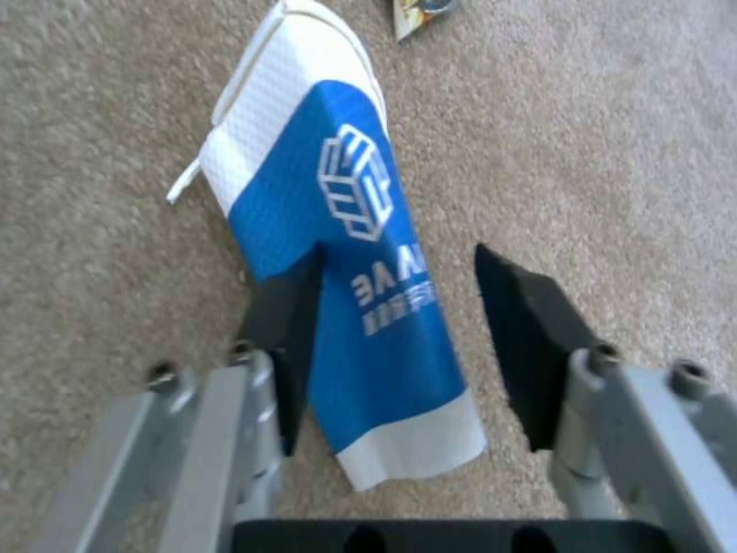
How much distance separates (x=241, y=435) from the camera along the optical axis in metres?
0.068

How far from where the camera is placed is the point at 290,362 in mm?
88

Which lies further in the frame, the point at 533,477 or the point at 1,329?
the point at 533,477

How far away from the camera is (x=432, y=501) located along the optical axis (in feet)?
0.636

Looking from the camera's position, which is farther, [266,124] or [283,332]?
[266,124]

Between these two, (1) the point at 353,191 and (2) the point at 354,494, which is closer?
(1) the point at 353,191

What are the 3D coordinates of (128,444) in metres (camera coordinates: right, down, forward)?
(-0.043, 0.022, 0.065)

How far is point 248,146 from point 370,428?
9.8cm

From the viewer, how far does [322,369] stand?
0.145m

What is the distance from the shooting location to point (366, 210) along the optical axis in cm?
13.7

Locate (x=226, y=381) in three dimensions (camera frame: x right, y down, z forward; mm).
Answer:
(-28, 16, 74)

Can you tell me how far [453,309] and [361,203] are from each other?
4.44 inches

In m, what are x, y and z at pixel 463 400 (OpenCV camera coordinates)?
(0.036, 0.036, 0.144)

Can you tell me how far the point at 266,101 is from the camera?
145 mm

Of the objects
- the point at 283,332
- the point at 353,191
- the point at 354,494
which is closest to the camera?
the point at 283,332

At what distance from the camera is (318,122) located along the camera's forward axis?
0.138 m

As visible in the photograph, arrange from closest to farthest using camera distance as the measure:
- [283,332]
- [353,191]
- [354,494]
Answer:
[283,332], [353,191], [354,494]

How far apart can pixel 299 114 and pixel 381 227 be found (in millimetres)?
45

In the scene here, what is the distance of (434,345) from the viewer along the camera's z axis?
140mm

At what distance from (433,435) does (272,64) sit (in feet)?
0.406

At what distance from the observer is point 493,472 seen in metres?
0.212

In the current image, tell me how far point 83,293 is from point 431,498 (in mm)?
179

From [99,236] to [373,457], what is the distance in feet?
0.467
